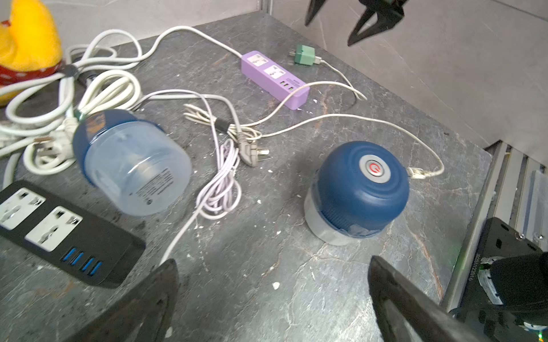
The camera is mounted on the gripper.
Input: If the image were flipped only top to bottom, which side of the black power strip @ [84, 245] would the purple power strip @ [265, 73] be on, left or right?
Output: right
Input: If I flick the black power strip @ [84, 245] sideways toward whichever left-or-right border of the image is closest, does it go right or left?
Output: left
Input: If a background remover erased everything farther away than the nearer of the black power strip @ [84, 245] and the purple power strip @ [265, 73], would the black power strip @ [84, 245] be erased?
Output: no
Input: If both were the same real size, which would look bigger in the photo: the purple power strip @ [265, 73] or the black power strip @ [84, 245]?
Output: the black power strip
